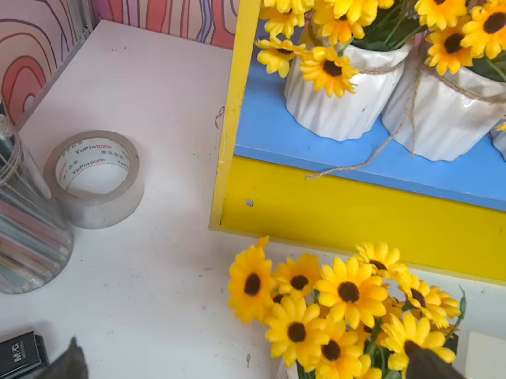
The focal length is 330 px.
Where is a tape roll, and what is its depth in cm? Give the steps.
Position in the image: (92, 209)
Edge pixels: (75, 135), (118, 222)
Size in pixels = √((118 − 75)² + (222 − 135)²) = 97 px
Physical size ≈ 10.7 cm
Depth = focal length × physical size ÷ size in pixels = 330 × 10.7 ÷ 97 = 36.4 cm
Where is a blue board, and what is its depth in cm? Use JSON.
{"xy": [477, 179], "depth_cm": 29.3}
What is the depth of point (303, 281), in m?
0.205
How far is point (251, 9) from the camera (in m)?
0.184
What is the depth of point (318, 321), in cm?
19.1
